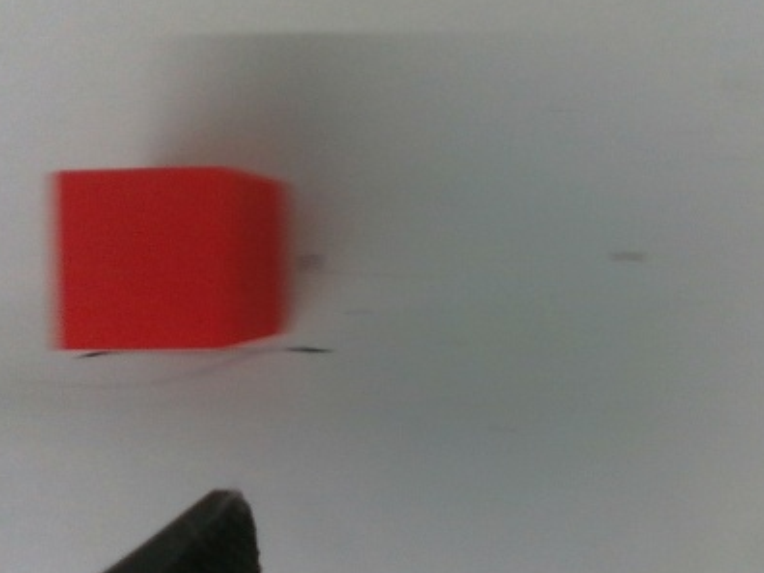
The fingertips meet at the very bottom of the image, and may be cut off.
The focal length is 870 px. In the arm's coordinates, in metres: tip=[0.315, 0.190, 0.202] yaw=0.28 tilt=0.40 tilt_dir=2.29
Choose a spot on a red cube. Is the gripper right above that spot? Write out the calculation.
Red cube: pixel (170, 257)
Going straight down, the gripper lands at: (585, 422)
Error right in the image ~ -0.108 m
Error up in the image ~ 0.049 m
Image right, in the arm's axes = (cos(yaw), sin(yaw)) = (cos(0.28), sin(0.28)) = (0.961, 0.276)
Image up, in the arm's axes = (-sin(yaw), cos(yaw)) = (-0.276, 0.961)
Move = error right * image right + error up * image up = -0.108 * (0.961, 0.276) + 0.049 * (-0.276, 0.961) = (-0.117, 0.017) m
Target = tip + move = (0.315, 0.190) + (-0.117, 0.017) = (0.198, 0.207) m
Length of the move = sqrt((-0.117)**2 + 0.017**2) = 0.118 m
Lined up (within 0.02 m)? 0.118 >= 0.02, so no
